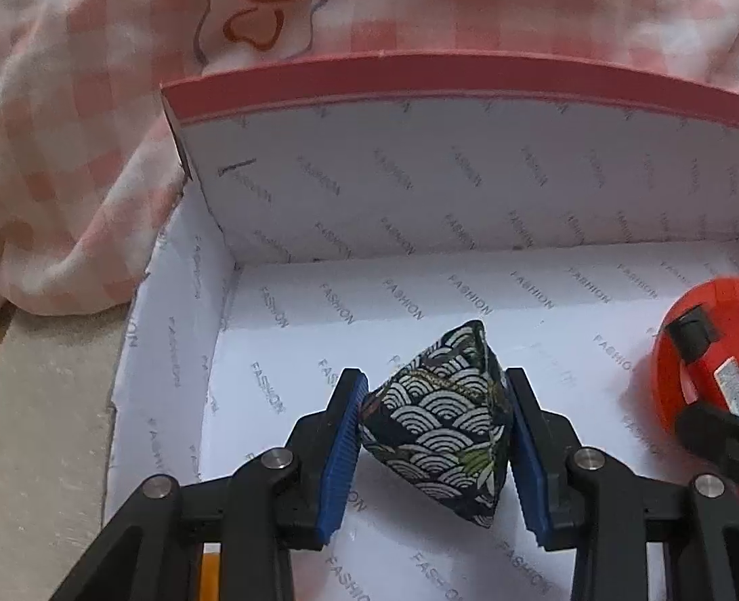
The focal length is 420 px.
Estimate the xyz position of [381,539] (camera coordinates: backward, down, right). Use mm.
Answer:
(-115, 75, 1)

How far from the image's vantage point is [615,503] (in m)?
0.060

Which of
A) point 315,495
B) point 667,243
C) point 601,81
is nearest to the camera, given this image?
point 315,495

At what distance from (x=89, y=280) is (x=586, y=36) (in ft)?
0.746

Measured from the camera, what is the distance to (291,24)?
0.143 m

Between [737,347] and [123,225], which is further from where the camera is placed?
[123,225]

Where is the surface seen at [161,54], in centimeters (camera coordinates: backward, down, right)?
(-13.3, -9.7, -9.0)

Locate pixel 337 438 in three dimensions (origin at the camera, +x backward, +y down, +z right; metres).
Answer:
(-0.093, 0.032, -0.008)

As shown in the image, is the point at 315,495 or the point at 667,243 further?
the point at 667,243

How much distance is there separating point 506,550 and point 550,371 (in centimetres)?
6.7

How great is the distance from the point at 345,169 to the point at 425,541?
0.416 ft

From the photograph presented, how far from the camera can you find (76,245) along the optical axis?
147 millimetres

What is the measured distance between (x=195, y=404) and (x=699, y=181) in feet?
0.742

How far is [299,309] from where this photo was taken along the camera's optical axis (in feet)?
0.547

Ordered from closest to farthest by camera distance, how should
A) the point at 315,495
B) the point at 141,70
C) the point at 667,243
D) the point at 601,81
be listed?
1. the point at 315,495
2. the point at 601,81
3. the point at 141,70
4. the point at 667,243

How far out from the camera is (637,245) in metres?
0.171

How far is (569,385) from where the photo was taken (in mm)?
136

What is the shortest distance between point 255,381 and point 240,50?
0.136m

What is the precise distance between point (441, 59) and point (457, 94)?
14mm

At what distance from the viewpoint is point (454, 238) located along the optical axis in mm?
171

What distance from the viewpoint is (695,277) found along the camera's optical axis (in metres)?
0.156

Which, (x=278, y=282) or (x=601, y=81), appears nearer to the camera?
(x=601, y=81)

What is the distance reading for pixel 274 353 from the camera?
0.156 metres
